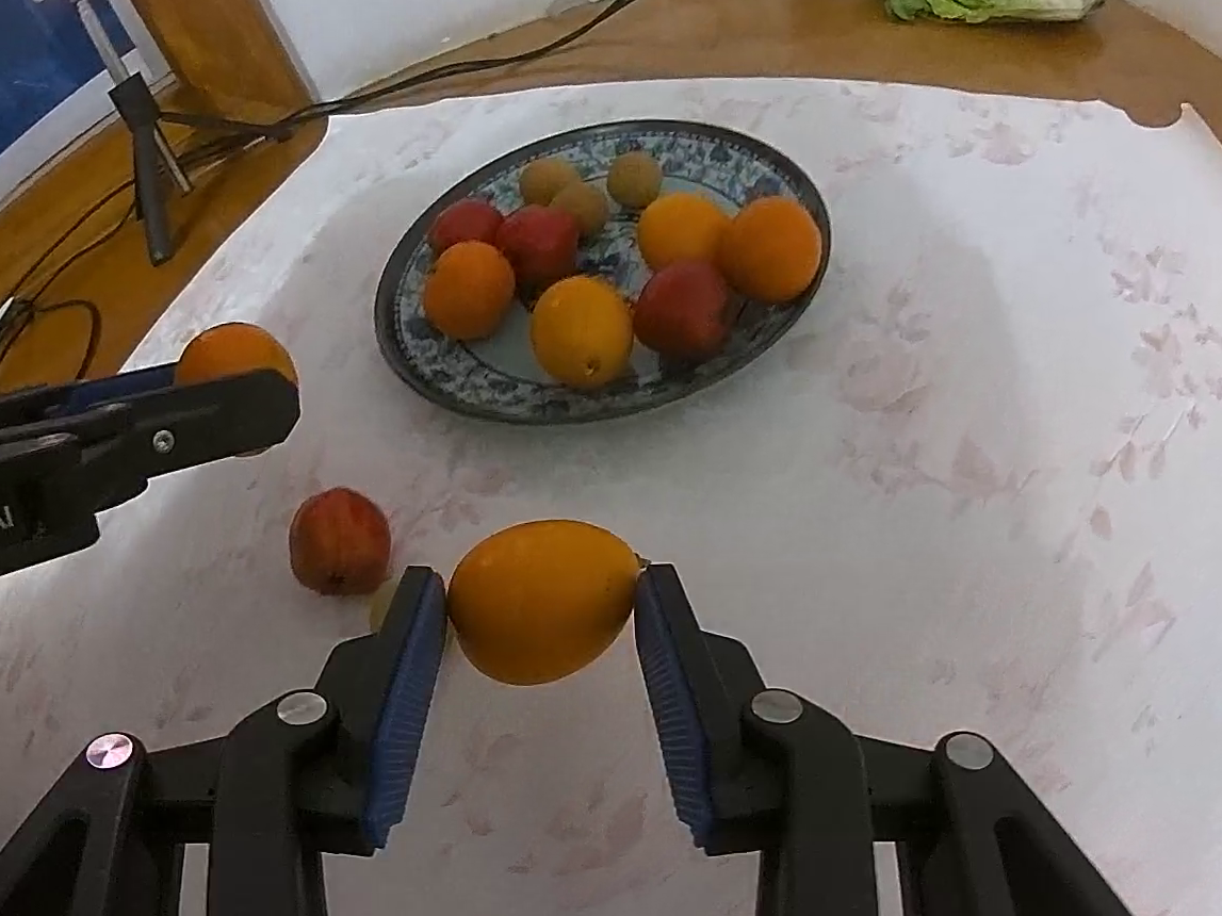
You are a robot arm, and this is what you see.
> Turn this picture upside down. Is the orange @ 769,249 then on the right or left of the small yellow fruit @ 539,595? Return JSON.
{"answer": "left"}
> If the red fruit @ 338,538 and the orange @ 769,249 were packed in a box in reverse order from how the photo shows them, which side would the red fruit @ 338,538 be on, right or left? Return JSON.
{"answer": "right"}
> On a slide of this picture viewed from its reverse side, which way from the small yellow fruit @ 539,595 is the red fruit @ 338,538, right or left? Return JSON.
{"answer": "right"}
